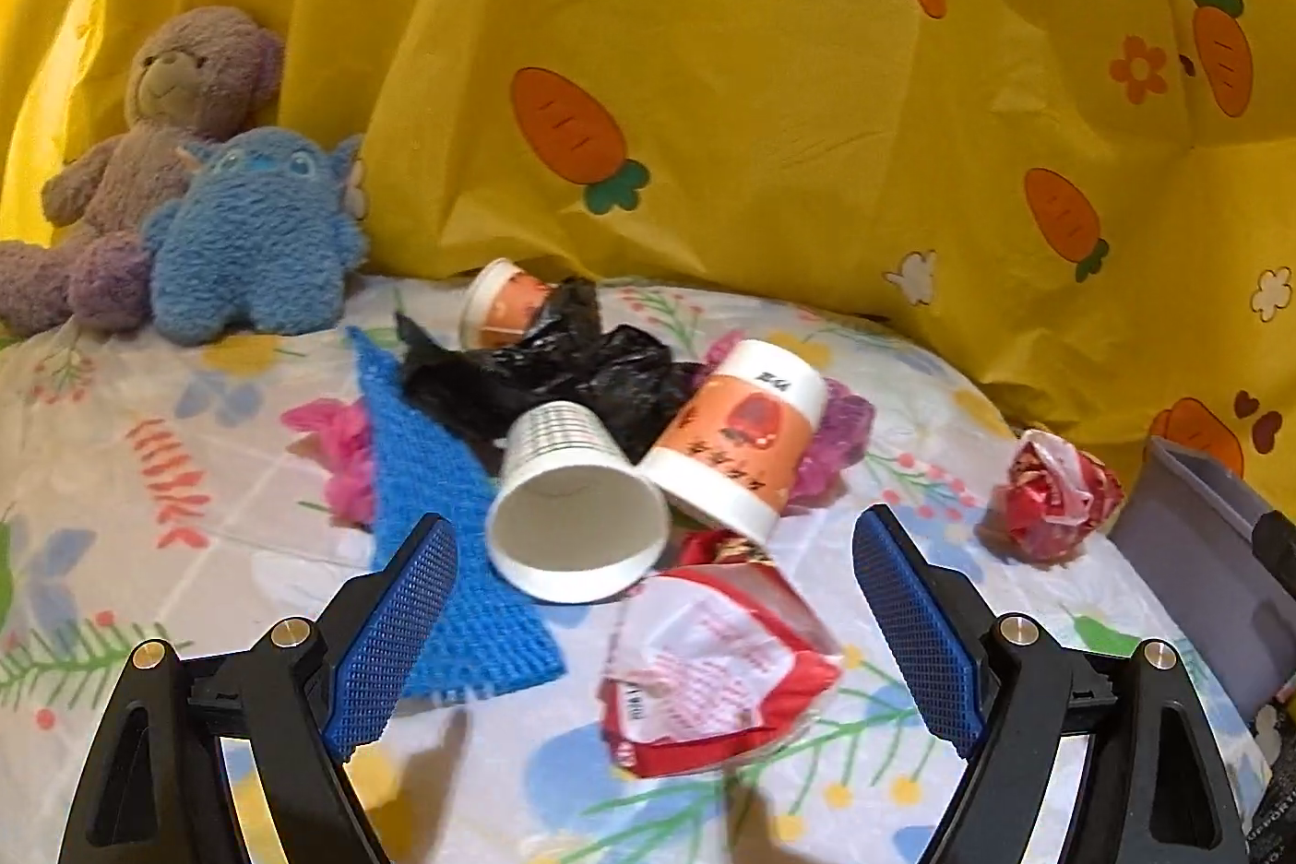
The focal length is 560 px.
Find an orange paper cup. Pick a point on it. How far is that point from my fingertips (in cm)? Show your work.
Where the fingertips would meet: at (653, 517), depth ≈ 13.1 cm
Orange paper cup: at (737, 443), depth ≈ 23.0 cm
Ahead = object depth − fingertip depth = 23.0 − 13.1 = 9.9 cm
Right of the fingertips ≈ 3.4 cm
Down from the fingertips ≈ -0.5 cm
Total distance = √(ahead² + right² + down²) = √(9.9² + 3.4² + (-0.5)²) = 10.5 cm
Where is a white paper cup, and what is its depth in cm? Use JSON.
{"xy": [571, 513], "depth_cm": 21.0}
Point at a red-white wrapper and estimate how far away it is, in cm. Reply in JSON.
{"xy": [709, 660], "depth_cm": 17.1}
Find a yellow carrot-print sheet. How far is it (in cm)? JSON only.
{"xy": [755, 61], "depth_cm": 42.1}
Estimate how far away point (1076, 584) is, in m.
0.265
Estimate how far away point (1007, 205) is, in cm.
52.2
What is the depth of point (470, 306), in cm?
35.5
